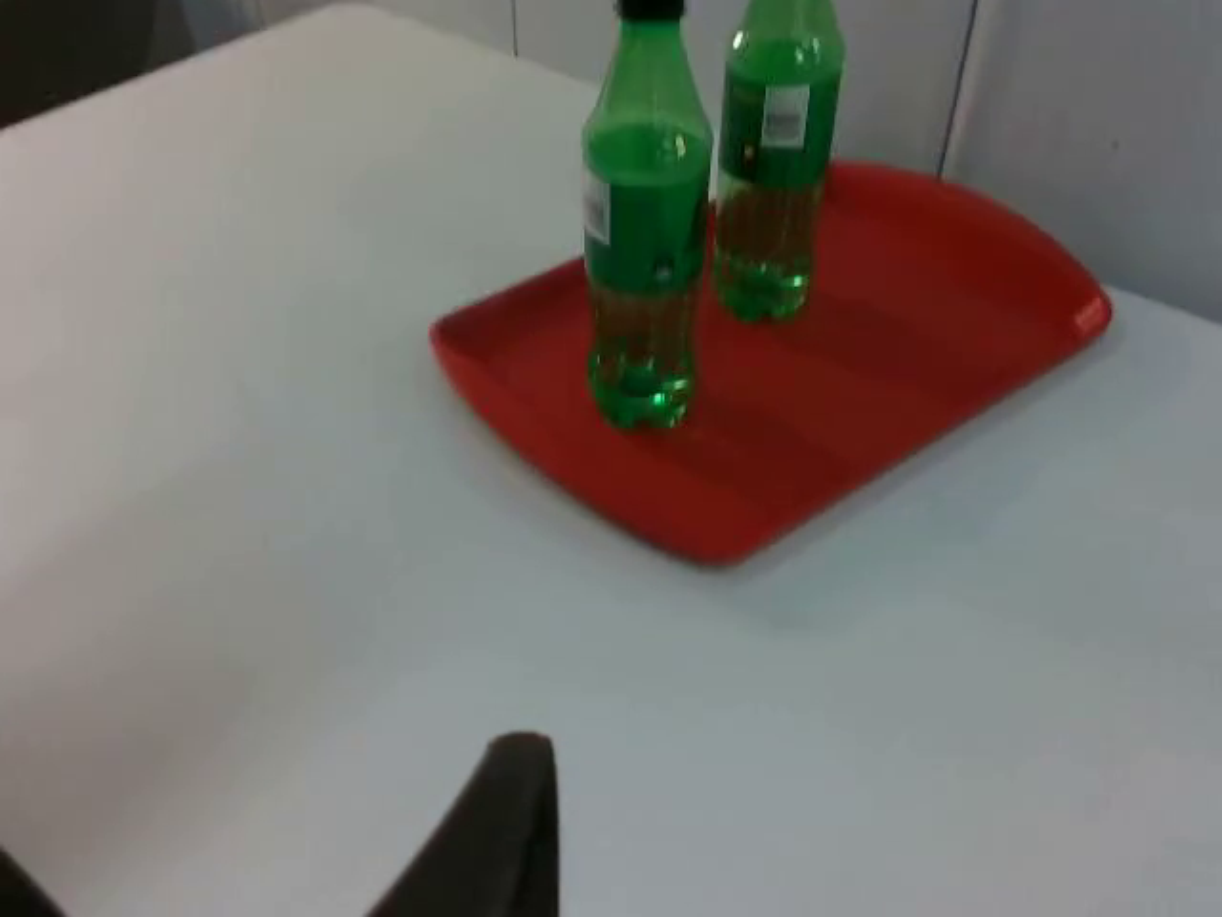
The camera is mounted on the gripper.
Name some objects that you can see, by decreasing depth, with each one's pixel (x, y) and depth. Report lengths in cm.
- red tray: [934, 302]; 73.3 cm
- green plastic bottle: [785, 60]; 61.0 cm
- green plastic bottle: [648, 136]; 53.3 cm

